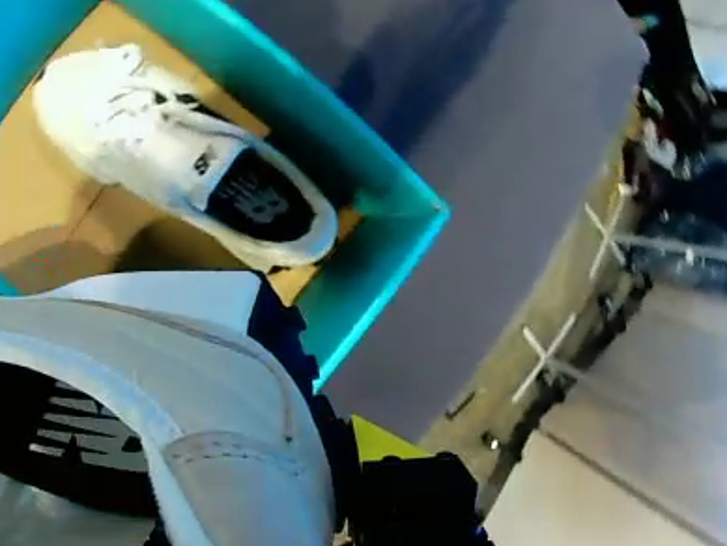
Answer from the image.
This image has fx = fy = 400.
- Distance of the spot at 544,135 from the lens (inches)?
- 18.1in
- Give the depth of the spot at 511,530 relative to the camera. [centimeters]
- 134.2cm
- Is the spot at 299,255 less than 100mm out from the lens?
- no
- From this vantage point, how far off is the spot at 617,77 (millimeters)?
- 508mm
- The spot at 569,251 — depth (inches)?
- 60.4in
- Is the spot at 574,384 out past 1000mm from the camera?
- yes
